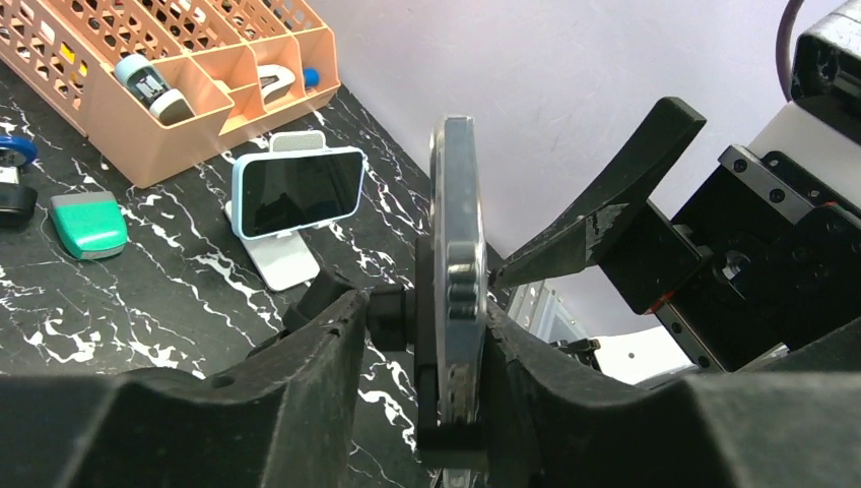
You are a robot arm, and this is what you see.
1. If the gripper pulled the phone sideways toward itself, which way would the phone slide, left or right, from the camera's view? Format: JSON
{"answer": "right"}
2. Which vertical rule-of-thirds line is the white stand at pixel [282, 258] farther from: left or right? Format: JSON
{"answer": "right"}
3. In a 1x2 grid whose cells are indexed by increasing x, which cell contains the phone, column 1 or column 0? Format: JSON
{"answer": "column 0"}
